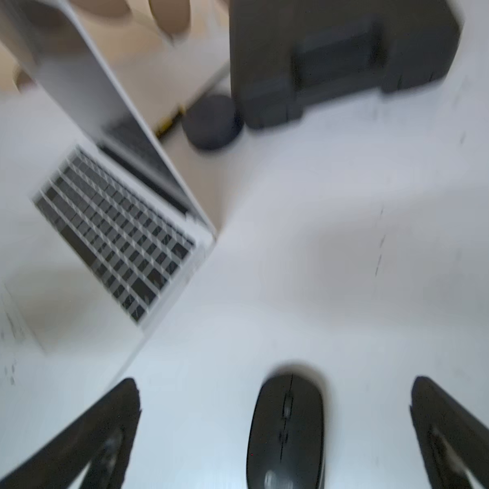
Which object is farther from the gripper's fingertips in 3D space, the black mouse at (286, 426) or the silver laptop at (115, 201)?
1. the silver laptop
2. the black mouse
1
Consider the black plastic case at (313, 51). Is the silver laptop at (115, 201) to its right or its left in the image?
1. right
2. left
2
